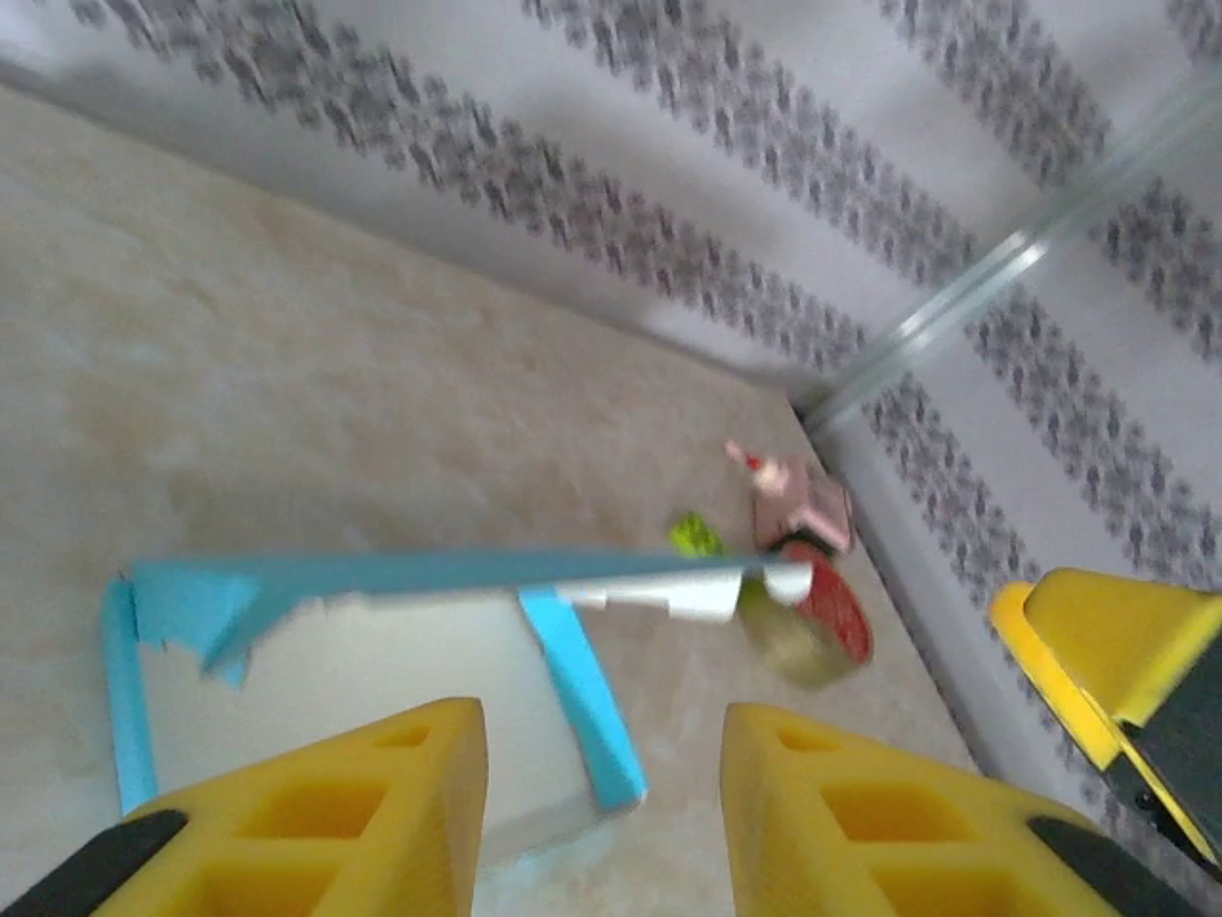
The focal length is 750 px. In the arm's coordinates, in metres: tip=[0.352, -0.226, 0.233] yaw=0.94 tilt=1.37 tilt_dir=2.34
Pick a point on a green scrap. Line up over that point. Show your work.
Green scrap: pixel (695, 537)
Spot straight below the gripper: below the image
Offset right in the image ≈ 0.240 m
Offset up in the image ≈ 0.316 m
Image right, in the arm's axes = (cos(yaw), sin(yaw)) = (cos(0.94), sin(0.94)) = (0.590, 0.808)
Image up, in the arm's axes = (-sin(yaw), cos(yaw)) = (-0.808, 0.590)
Move = offset right × image right + offset up × image up = 0.240 × (0.590, 0.808) + 0.316 × (-0.808, 0.590) = (-0.114, 0.380) m
Goal = tip + move = (0.352, -0.226) + (-0.114, 0.380) = (0.238, 0.154) m
Distance to move = √((-0.114)² + 0.380²) = 0.397 m
Lined up before moving (within 0.02 m)? 0.397 ≥ 0.02, so no
